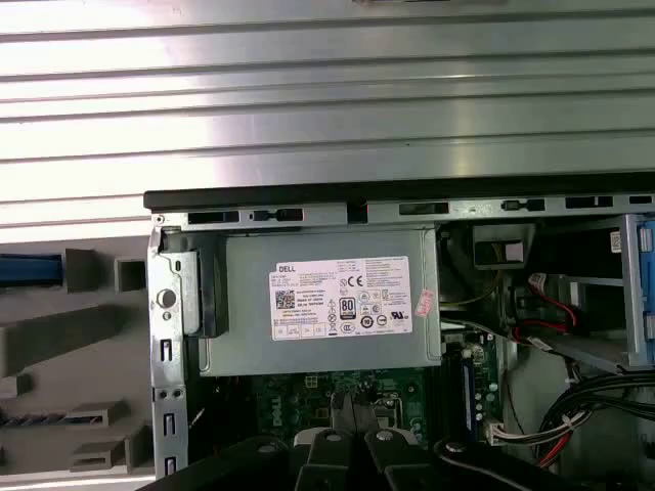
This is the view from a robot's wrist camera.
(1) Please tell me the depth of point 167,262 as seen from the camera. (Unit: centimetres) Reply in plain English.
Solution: In camera coordinates, point 167,262 has a depth of 20.8 cm.
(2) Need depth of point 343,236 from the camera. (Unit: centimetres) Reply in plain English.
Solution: The distance from the camera to point 343,236 is 22.3 cm.
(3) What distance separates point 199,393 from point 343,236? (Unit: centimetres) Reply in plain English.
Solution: The real-world distance between point 199,393 and point 343,236 is approximately 11.9 cm.
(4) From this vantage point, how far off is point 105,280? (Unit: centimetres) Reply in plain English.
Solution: Point 105,280 sits 37.1 cm from the camera.
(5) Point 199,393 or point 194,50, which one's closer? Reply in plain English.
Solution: Of point 194,50 and point 199,393, the camera is closer to point 199,393.
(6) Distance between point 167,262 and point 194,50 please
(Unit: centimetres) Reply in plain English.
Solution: Between point 167,262 and point 194,50, the distance is 26.9 cm.
